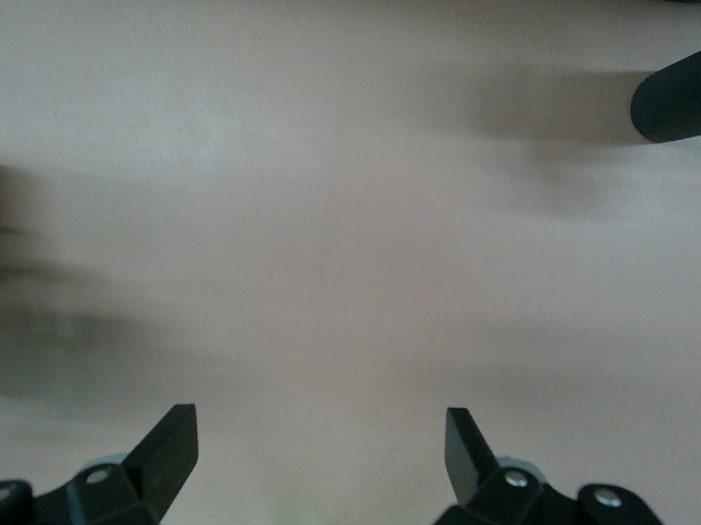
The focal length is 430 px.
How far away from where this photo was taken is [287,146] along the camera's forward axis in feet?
1.955

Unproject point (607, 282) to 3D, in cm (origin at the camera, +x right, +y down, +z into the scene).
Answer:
(36.8, 2.7, 60.9)

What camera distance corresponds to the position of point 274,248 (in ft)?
2.027

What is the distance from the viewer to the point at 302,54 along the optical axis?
57.8 cm

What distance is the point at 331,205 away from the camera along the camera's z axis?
60.6 cm

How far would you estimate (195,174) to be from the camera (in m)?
0.606

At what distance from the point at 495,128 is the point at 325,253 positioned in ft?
0.965

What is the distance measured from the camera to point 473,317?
623 mm

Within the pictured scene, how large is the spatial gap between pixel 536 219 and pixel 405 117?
9.19 inches

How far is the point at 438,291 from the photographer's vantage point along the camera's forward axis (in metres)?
0.619

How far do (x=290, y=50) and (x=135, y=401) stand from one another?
22.71 inches

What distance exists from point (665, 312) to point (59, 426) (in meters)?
0.945

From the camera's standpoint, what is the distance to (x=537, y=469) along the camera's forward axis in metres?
0.653

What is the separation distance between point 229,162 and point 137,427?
442 mm

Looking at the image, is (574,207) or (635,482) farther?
(635,482)

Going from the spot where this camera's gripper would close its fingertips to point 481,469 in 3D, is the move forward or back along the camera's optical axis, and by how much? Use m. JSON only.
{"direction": "back", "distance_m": 0.049}

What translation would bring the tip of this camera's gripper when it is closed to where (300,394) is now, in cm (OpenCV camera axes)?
(-7.0, 14.0, 48.5)

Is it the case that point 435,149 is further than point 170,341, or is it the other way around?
point 170,341

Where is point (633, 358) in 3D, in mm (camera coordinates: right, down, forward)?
(416, 140, 623)

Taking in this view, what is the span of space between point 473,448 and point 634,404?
66.5 cm

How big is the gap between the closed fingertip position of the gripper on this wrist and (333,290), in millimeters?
461

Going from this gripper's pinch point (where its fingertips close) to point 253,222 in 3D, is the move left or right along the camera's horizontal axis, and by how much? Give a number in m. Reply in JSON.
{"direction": "left", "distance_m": 0.133}

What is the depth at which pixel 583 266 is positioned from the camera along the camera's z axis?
0.607m

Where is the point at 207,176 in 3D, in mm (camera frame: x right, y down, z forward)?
(-209, -126, 606)

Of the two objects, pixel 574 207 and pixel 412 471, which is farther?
pixel 412 471
